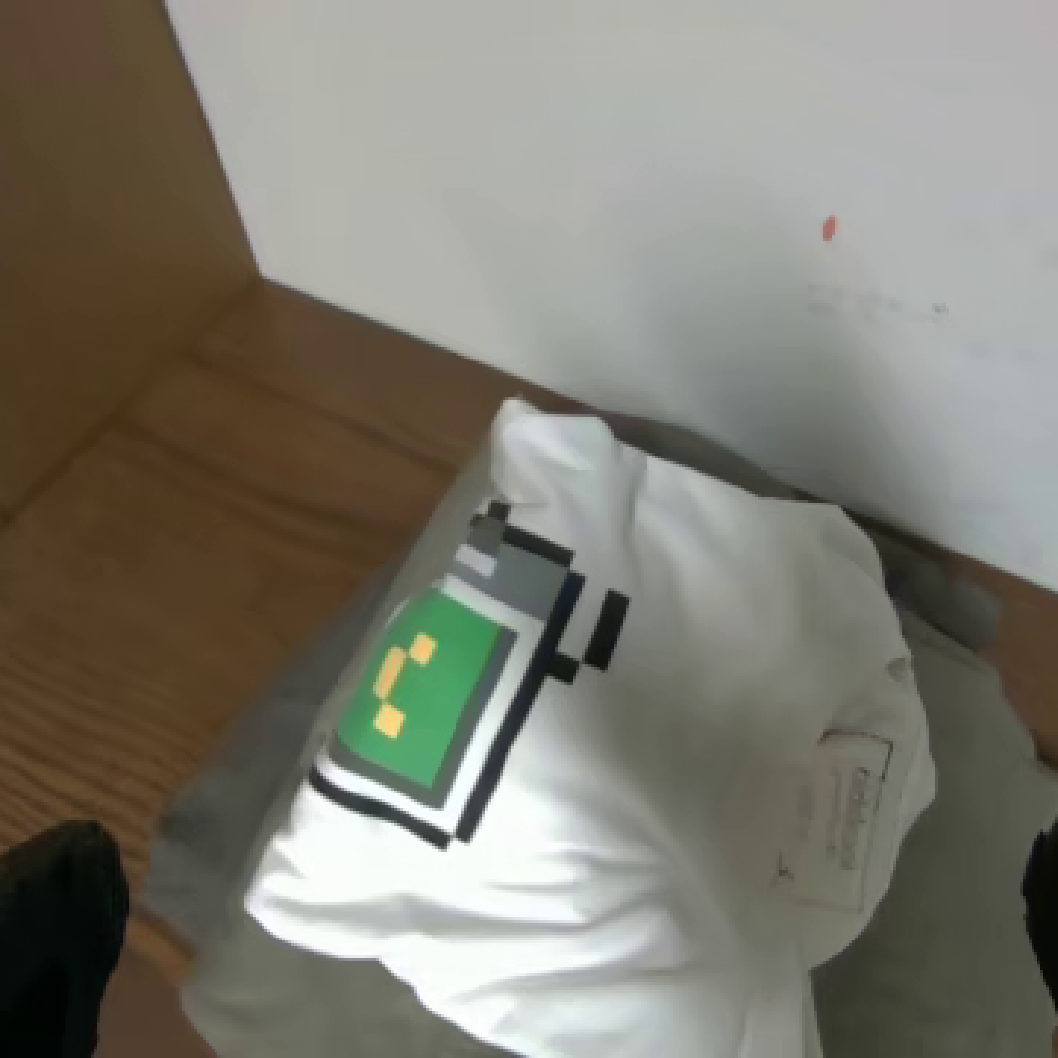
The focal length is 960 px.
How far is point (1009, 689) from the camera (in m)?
0.46
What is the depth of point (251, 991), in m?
0.31
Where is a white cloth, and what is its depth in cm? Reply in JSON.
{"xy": [609, 930], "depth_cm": 29.8}
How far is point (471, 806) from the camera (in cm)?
30.9
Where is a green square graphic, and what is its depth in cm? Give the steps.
Location: (433, 650)
Endpoints: (380, 765), (460, 604)
Span in the image = sqrt((460 - 380)**2 + (765 - 604)**2) = 180 px
Actual span ~ 5.9 cm
Distance = focal length * actual span / span in the image = 960 * 5.9 / 180 = 31.5 cm
